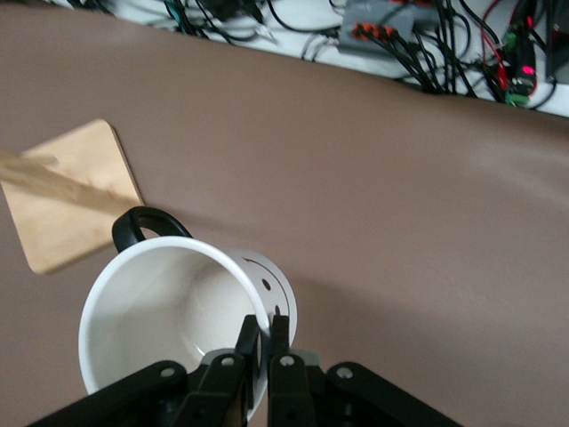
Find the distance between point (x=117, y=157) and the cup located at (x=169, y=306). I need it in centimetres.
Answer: 32.2
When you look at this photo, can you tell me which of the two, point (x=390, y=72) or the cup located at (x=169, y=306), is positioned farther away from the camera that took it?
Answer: point (x=390, y=72)
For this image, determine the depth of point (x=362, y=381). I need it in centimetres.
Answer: 10.6
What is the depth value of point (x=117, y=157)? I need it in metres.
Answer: 0.456
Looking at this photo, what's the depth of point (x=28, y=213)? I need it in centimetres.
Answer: 44.7
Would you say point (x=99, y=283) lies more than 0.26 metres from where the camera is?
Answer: No.
